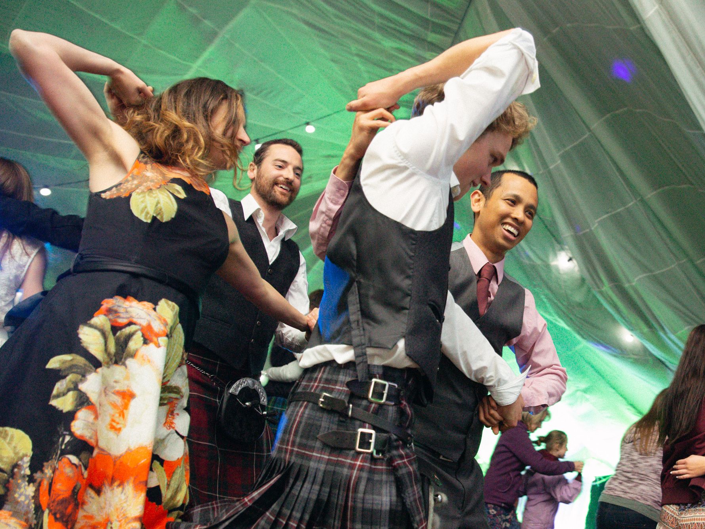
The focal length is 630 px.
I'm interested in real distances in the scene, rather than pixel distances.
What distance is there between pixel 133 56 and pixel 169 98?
3665mm

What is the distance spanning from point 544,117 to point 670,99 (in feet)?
3.64

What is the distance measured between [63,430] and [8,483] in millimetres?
112

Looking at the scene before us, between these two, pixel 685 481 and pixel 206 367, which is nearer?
pixel 206 367

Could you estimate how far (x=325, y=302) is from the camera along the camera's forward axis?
1310 mm

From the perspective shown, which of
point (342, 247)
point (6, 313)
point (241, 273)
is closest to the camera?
point (342, 247)

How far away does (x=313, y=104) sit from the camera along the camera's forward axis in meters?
5.79

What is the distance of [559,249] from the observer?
208 inches

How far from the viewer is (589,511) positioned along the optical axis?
540 centimetres

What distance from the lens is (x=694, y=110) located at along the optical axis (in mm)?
2396

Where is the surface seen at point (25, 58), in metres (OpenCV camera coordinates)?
(-0.66, -0.42, 1.27)

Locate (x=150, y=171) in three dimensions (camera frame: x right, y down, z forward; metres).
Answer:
(-0.45, -0.21, 1.41)

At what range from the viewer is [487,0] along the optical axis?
3897mm

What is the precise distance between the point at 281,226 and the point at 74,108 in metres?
1.35

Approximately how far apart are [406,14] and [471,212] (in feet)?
7.19

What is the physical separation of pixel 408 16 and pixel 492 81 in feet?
12.4

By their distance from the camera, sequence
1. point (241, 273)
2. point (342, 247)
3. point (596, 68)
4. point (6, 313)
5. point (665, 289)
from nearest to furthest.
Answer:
point (342, 247)
point (241, 273)
point (6, 313)
point (596, 68)
point (665, 289)

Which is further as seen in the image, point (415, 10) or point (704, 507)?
point (415, 10)

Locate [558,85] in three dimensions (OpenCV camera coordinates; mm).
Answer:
(1200, -1042, 3669)

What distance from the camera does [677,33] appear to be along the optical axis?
7.57 feet

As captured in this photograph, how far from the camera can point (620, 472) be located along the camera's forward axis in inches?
135

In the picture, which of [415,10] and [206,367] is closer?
[206,367]

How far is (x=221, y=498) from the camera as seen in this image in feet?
5.61
